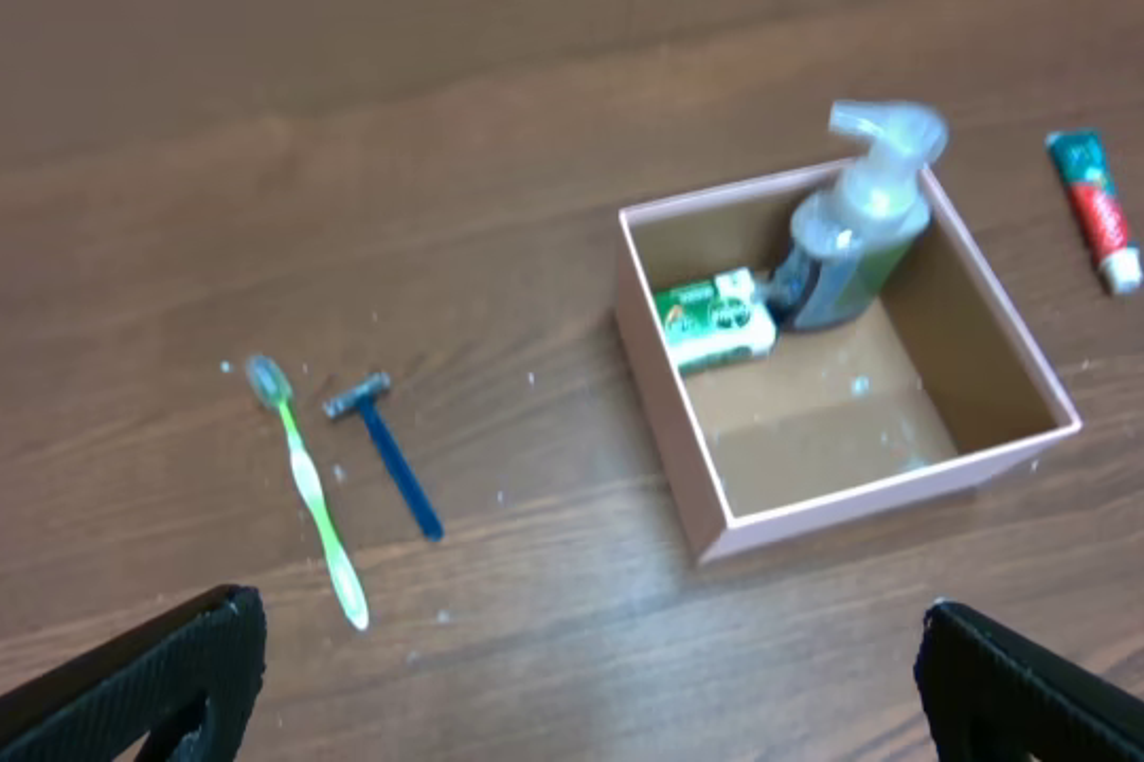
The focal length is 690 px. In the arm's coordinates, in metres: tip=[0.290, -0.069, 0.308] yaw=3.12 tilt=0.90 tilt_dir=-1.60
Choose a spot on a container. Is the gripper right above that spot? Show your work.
Container: pixel (892, 405)
Going straight down, the gripper lands at: (578, 688)
Error right in the image ~ 0.203 m
Error up in the image ~ 0.170 m
Image right, in the arm's axes = (cos(yaw), sin(yaw)) = (cos(3.12), sin(3.12)) = (-1.000, 0.022)
Image up, in the arm's axes = (-sin(yaw), cos(yaw)) = (-0.022, -1.000)
Move = error right * image right + error up * image up = 0.203 * (-1.000, 0.022) + 0.170 * (-0.022, -1.000) = (-0.207, -0.166) m
Goal = tip + move = (0.290, -0.069) + (-0.207, -0.166) = (0.083, -0.235) m
Distance to move = sqrt((-0.207)**2 + (-0.166)**2) = 0.265 m
Lined up (within 0.02 m)? 0.265 >= 0.02, so no
